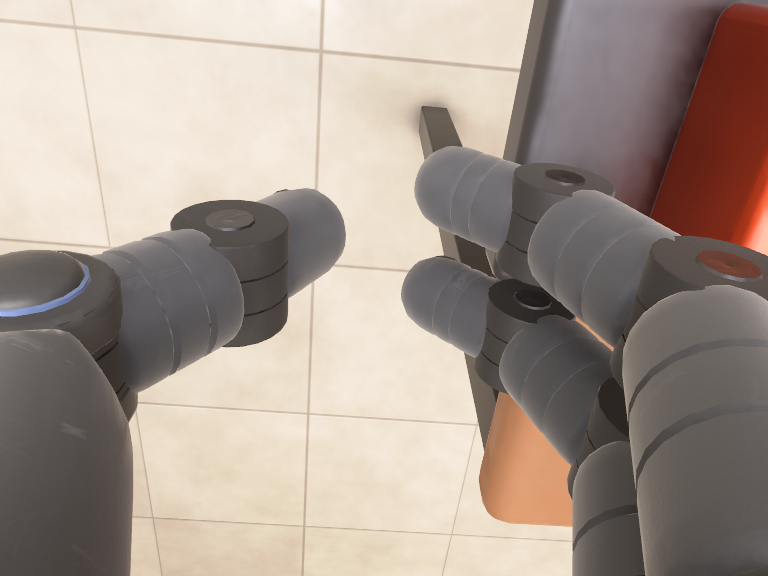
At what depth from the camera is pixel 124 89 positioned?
3.133ft

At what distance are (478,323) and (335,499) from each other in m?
1.412

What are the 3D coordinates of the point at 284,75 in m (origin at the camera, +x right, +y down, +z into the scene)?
(-0.160, -0.342, 0.945)

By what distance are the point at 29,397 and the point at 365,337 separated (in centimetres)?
113.7

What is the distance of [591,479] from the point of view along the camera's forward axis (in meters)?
0.099

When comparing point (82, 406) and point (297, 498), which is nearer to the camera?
point (82, 406)

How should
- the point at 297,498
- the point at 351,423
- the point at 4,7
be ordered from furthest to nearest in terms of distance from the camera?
the point at 297,498
the point at 351,423
the point at 4,7

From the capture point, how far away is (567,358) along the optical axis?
0.121 metres

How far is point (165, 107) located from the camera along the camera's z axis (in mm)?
970

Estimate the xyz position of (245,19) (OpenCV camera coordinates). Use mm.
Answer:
(-213, -413, 904)

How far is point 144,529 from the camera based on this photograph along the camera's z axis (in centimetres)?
150.2

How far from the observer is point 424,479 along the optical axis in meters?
1.415

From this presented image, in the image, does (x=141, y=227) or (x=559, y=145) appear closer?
(x=559, y=145)

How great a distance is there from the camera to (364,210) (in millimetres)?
1063

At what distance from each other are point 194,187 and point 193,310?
39.27 inches

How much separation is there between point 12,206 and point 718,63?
1177mm

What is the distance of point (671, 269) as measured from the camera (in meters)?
0.089

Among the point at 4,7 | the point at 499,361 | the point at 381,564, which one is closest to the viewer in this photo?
the point at 499,361

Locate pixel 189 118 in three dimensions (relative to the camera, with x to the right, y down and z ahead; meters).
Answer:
(-0.324, -0.283, 0.979)

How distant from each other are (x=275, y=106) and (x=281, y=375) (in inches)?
22.21

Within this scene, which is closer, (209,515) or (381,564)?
(209,515)

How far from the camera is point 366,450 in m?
1.365
